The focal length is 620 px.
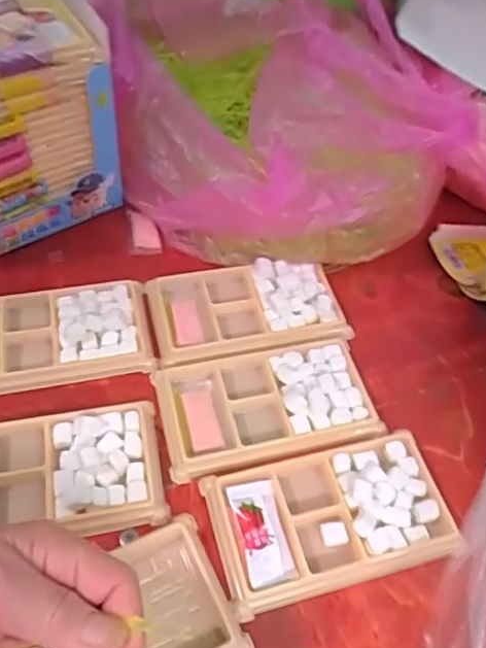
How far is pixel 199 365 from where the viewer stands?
1.364ft

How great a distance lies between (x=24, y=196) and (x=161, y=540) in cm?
27.2

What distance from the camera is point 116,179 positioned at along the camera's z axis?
19.55 inches

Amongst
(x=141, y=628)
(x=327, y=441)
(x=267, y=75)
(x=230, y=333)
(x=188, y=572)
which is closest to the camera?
(x=141, y=628)

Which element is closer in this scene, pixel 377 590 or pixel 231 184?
pixel 377 590

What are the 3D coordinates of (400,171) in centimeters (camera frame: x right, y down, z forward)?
(10.7, -10.4, 41.7)

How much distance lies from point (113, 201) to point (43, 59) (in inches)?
5.08

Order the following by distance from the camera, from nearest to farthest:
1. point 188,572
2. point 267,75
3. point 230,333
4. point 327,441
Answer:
point 188,572
point 327,441
point 230,333
point 267,75

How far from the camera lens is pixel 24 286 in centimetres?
44.5

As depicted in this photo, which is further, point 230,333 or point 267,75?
point 267,75

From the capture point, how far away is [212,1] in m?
0.520

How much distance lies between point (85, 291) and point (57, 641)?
9.99 inches

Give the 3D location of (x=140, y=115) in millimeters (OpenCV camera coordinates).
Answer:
(-76, -155, 458)

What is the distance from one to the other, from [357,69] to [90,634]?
41.3cm

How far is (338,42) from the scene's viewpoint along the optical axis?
0.499m

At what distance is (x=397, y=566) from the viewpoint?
0.344m

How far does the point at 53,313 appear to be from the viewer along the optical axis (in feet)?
1.429

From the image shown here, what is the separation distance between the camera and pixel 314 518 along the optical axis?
0.356m

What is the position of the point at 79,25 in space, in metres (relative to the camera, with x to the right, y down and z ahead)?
(-0.113, -0.206, 0.422)

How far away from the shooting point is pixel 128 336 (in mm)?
427

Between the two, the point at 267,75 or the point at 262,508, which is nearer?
the point at 262,508

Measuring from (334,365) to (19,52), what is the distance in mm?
292

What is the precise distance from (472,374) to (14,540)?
1.045 feet
